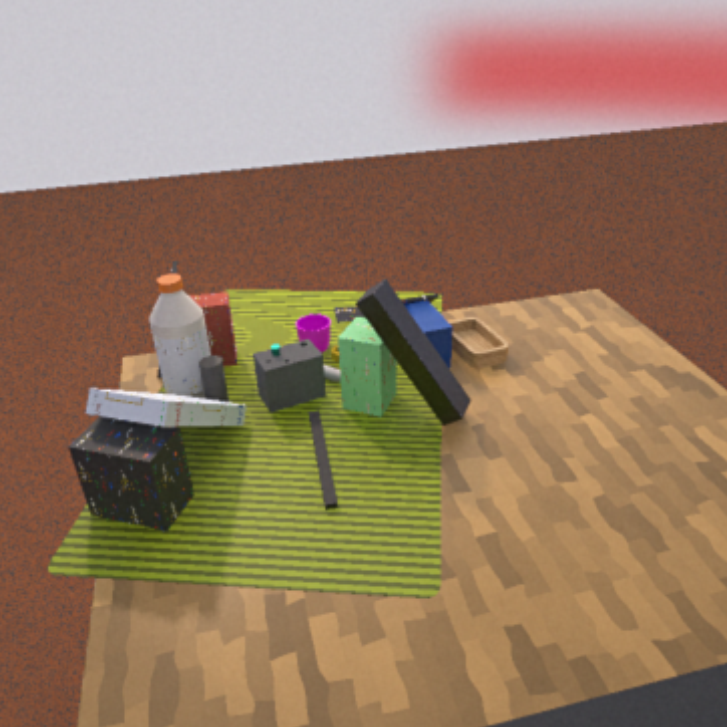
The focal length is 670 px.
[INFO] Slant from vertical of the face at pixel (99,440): 89 deg
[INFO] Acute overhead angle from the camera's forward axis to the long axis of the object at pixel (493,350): 21 deg
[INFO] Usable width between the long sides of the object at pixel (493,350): 49 mm
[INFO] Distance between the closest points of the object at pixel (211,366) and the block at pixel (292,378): 41 mm
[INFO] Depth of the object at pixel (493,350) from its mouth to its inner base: 19 mm
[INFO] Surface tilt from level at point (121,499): 90 deg
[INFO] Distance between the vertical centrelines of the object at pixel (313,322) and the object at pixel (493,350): 242 mm
